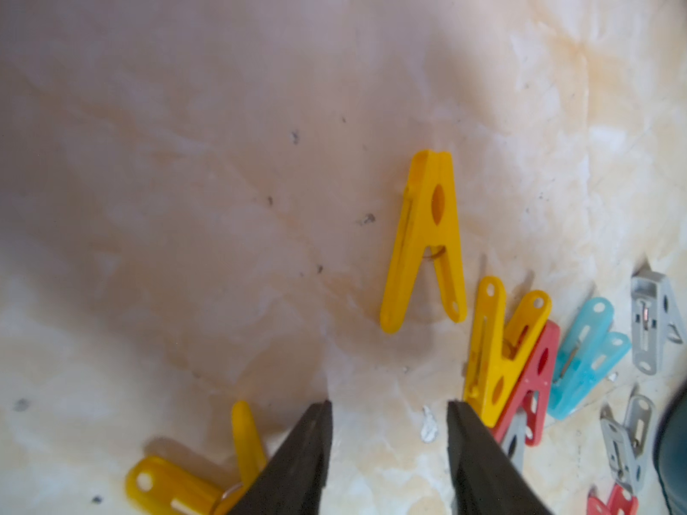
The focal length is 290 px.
| the yellow clothespin at pixel (427, 228) horizontal side vs hand | Right |
| fingertips to the grey clothespin at pixel (656, 315) | 0.150 m |
| the yellow clothespin at pixel (427, 228) forward offset from fingertips along the tool axis | 0.023 m |
